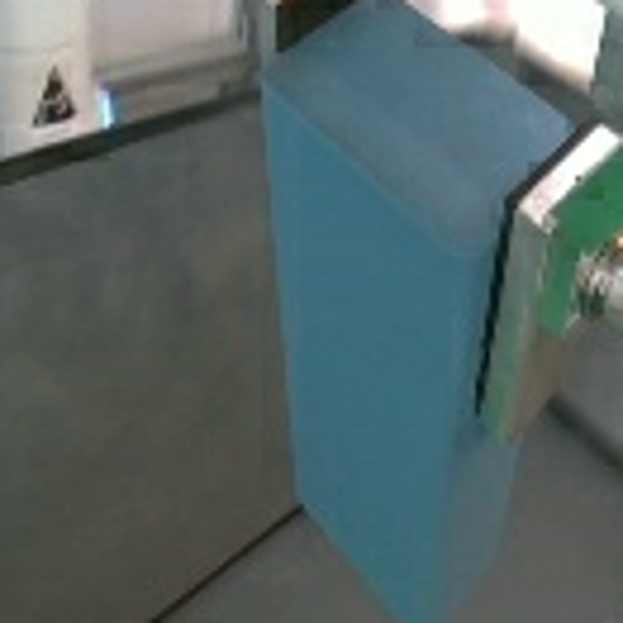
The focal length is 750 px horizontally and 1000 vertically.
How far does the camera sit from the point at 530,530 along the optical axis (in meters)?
0.54

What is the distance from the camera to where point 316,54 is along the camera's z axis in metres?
0.14

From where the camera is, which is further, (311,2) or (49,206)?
(49,206)

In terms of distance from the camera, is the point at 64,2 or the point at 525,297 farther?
the point at 64,2

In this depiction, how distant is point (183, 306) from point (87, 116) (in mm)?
213

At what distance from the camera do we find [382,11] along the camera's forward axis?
0.14m

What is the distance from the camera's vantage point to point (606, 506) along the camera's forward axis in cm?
56.6

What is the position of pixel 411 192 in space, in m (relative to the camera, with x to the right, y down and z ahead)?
(0.016, -0.013, 0.117)

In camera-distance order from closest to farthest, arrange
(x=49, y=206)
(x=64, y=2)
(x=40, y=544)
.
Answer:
1. (x=40, y=544)
2. (x=49, y=206)
3. (x=64, y=2)

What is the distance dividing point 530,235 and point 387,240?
0.03 meters

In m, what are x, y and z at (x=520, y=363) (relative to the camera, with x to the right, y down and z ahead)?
(0.033, 0.006, 0.114)

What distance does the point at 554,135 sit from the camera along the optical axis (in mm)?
123

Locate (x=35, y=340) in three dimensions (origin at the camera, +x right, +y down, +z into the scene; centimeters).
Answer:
(-15.4, 1.3, 42.9)

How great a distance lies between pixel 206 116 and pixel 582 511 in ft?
1.16

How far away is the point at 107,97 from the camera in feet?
2.23

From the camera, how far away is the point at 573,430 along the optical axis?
0.62 meters

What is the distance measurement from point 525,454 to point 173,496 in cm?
29.3

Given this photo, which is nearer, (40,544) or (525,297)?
(525,297)

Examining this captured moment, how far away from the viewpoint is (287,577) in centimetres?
48.5

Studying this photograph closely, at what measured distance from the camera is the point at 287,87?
0.13 m

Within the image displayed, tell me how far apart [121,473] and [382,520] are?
31.2cm

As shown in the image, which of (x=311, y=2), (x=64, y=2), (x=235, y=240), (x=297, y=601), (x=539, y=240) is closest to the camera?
(x=539, y=240)

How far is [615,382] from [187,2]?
74.9 centimetres
